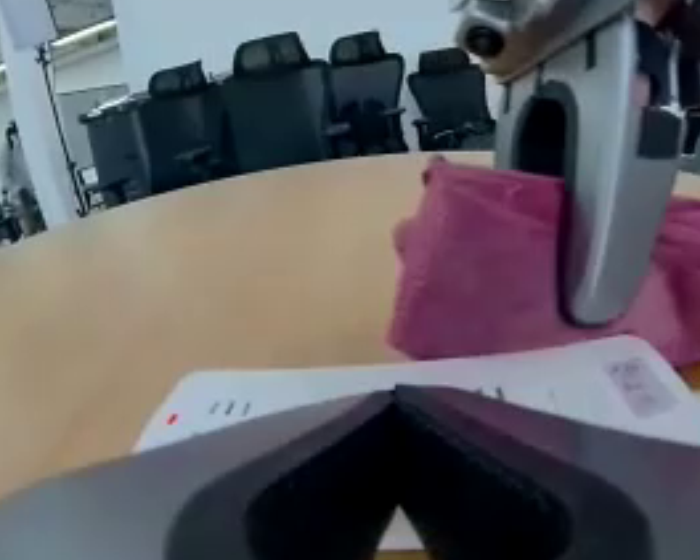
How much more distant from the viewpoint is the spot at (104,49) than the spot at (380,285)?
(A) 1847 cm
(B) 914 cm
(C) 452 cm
(C)

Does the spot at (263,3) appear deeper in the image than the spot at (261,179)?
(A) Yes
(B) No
(A)

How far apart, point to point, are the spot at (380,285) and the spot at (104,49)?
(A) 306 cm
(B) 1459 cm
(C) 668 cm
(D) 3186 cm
(C)

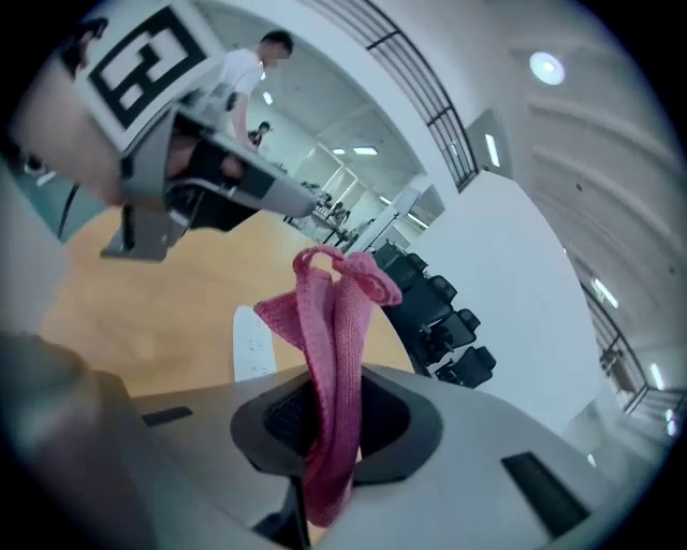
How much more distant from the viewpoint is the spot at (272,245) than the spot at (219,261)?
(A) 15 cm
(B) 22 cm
(B)

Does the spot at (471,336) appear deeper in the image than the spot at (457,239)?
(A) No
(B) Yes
(A)

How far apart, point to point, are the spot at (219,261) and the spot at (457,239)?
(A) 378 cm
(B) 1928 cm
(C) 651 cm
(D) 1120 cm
(A)

